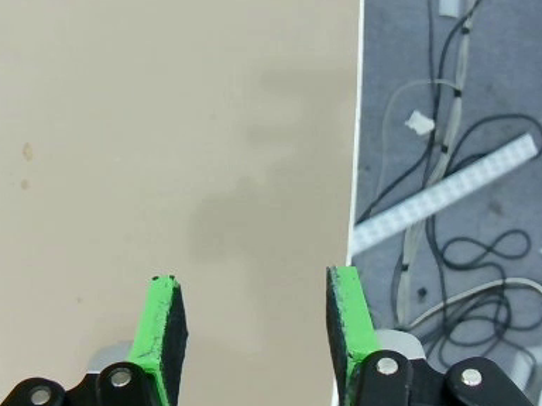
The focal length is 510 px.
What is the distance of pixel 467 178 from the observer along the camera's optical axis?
50.77 inches

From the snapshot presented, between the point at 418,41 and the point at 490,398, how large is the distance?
127.1 centimetres

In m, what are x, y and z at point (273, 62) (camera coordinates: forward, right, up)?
(0.322, 0.002, 0.090)

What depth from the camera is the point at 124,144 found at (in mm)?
323

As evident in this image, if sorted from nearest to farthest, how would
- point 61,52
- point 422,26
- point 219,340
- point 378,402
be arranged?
point 378,402 → point 61,52 → point 219,340 → point 422,26

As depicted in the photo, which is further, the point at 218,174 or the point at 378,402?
the point at 218,174

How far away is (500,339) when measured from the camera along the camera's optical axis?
1.373 m

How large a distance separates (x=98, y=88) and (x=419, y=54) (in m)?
1.090

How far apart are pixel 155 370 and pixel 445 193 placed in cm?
128.0

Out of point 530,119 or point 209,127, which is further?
point 530,119

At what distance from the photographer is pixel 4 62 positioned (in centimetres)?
30.8

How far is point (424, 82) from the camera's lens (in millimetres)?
1248

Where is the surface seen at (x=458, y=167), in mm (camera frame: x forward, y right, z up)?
(1285, 493, 92)

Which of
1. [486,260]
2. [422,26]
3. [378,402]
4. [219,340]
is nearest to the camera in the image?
[378,402]

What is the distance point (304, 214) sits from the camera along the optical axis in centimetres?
33.9

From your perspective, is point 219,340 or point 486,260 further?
point 486,260

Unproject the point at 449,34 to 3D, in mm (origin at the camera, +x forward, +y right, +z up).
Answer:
(1232, 470, 436)

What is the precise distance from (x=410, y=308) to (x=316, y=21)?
45.06 inches

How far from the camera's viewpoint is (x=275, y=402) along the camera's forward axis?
14.12 inches

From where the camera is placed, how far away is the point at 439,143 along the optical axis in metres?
1.273

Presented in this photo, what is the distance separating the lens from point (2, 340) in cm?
33.7

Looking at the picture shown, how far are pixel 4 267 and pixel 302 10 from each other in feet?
0.894

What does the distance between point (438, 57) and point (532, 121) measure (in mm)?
333
